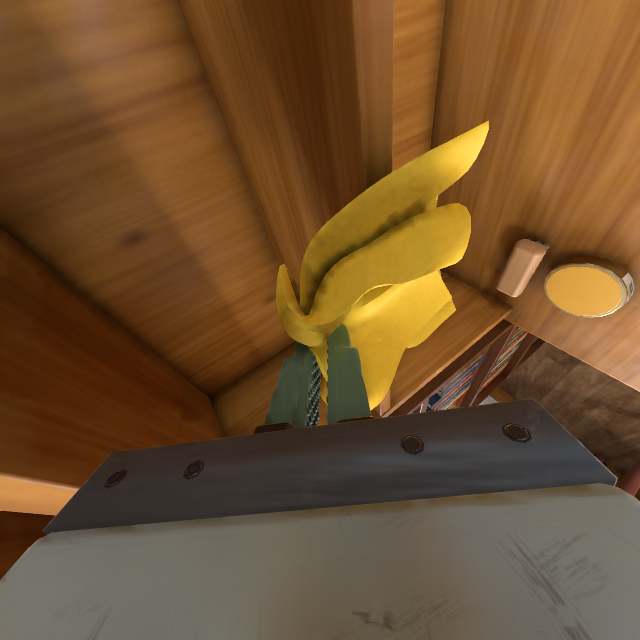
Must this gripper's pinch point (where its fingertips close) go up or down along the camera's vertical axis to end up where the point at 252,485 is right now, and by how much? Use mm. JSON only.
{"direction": "down", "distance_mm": 22}

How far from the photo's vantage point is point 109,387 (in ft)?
0.761

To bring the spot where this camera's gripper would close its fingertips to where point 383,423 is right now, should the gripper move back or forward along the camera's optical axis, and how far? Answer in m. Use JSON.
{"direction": "back", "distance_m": 0.092}

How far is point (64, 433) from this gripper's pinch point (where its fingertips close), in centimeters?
17.7

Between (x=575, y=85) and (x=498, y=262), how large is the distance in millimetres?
245

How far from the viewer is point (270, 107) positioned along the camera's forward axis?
0.182 metres

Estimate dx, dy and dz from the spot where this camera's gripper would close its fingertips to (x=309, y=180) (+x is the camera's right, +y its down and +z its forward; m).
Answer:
(-0.011, -0.118, 0.040)

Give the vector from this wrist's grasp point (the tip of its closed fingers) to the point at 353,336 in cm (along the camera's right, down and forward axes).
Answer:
(1.9, -0.2, 1.7)

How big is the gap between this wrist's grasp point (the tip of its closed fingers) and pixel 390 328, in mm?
57

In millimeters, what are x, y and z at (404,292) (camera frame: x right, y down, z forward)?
(56, -18, 169)

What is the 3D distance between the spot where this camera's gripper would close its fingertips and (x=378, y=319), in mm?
45

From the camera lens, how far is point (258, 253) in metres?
0.382

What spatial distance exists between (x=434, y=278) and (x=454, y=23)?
41.4 cm

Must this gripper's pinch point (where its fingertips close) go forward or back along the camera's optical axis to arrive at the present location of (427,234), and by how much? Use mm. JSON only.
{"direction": "back", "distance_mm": 31}

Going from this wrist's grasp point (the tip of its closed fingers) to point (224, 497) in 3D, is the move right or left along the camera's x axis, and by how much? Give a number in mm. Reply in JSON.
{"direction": "left", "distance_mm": 23}

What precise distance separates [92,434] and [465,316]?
55.3 centimetres

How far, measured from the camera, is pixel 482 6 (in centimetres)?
30.8

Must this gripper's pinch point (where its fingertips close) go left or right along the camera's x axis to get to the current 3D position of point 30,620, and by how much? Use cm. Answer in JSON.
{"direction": "left", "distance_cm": 4.8}

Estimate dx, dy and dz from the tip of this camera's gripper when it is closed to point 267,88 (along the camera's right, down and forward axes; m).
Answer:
(-0.039, -0.170, 0.020)

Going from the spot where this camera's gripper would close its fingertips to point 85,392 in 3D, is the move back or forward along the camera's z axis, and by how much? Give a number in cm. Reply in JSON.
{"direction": "forward", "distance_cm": 4.9}
